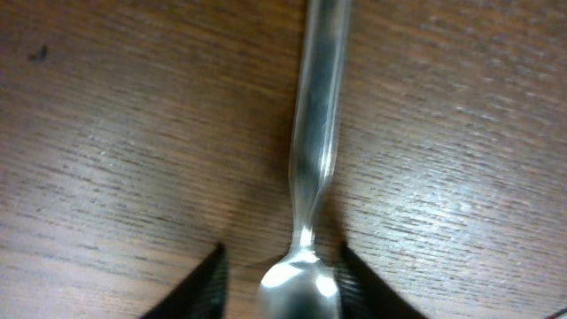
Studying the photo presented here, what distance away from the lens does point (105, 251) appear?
0.318 feet

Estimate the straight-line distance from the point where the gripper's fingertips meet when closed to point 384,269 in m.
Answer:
0.037

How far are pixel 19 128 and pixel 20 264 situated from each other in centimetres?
5.9

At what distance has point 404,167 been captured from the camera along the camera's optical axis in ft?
0.255

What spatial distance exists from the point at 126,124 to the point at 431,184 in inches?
3.28

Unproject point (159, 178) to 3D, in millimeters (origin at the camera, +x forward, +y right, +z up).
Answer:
(81, -35, -5)

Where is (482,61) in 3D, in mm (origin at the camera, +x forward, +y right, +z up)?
(63, 44, 22)

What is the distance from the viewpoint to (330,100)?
0.215 feet

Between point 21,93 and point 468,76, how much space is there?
0.105 meters

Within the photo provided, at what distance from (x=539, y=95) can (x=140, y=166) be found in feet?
0.334

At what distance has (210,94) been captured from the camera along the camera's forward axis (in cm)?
6.8

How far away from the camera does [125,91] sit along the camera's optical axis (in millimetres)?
68

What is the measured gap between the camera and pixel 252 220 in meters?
0.089

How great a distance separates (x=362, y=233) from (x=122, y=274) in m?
0.086

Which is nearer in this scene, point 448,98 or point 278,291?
point 448,98

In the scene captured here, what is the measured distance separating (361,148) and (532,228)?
0.065 metres

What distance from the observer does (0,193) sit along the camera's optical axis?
84 millimetres

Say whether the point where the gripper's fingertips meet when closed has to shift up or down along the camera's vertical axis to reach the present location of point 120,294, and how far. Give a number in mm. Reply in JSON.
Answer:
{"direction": "down", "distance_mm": 18}

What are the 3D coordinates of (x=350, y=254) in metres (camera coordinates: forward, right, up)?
(0.084, 0.019, -0.028)

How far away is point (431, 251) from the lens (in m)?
0.096

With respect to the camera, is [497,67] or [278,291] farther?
[278,291]

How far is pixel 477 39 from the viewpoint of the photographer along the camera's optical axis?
0.061 meters

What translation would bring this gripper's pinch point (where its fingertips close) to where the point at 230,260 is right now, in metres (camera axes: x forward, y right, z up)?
(0.003, -0.018, 0.000)

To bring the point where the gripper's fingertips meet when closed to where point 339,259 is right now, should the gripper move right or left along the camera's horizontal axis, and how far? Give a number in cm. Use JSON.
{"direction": "right", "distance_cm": 1.8}
